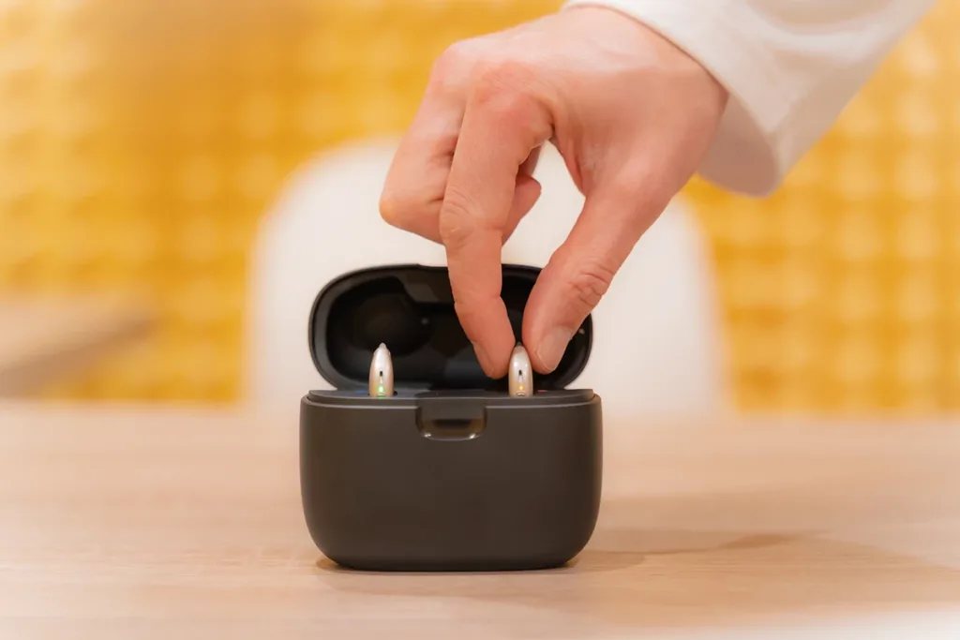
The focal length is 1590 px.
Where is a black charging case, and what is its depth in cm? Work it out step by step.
Pixel: (441, 438)
Endpoints: (311, 311), (567, 561)
Size in pixels = √((567 − 311)² + (561 − 311)²) = 358 px
Real size ≈ 9.8 cm
Depth = focal length × real size / size in pixels = 1590 × 9.8 / 358 = 43.5 cm
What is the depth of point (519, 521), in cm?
43.2
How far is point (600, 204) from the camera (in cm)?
46.2
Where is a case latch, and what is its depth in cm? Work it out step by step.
Pixel: (451, 417)
Endpoints: (416, 418), (486, 417)
Size in pixels = √((486 − 416)² + (418 − 417)²) = 70 px
Real size ≈ 1.9 cm
Depth = focal length × real size / size in pixels = 1590 × 1.9 / 70 = 43.2 cm
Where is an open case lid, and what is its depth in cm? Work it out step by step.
Pixel: (418, 330)
Endpoints: (311, 322), (592, 342)
Size in pixels = √((592 − 311)² + (342 − 322)²) = 282 px
Real size ≈ 8.5 cm
Depth = focal length × real size / size in pixels = 1590 × 8.5 / 282 = 47.9 cm
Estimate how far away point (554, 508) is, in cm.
43.2
